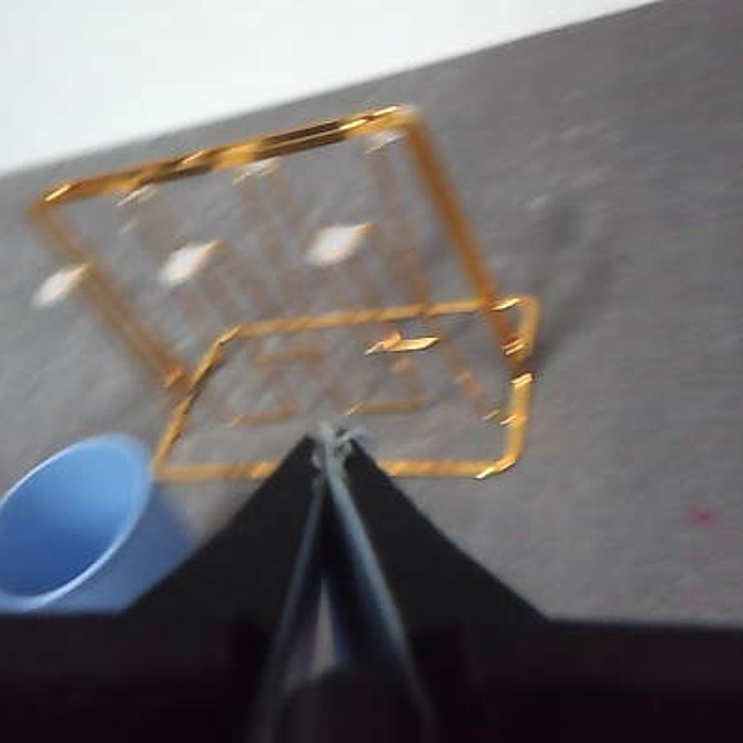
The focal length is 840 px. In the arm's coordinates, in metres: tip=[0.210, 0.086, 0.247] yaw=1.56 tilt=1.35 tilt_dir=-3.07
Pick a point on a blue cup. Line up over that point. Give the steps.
Blue cup: at (83, 536)
Going straight down, the gripper lands: below the image
Offset right in the image: about -0.189 m
Offset up in the image: about 0.168 m
Image right, in the arm's axes = (cos(yaw), sin(yaw)) = (cos(1.56), sin(1.56)) = (0.011, 1.000)
Image up, in the arm's axes = (-sin(yaw), cos(yaw)) = (-1.000, 0.011)
Move = offset right * image right + offset up * image up = -0.189 * (0.011, 1.000) + 0.168 * (-1.000, 0.011) = (-0.170, -0.187) m
Goal = tip + move = (0.210, 0.086) + (-0.170, -0.187) = (0.040, -0.101) m
Length of the move = sqrt((-0.170)^2 + (-0.187)^2) = 0.253 m
Lined up before moving (within 0.02 m)? 0.253 >= 0.02, so no
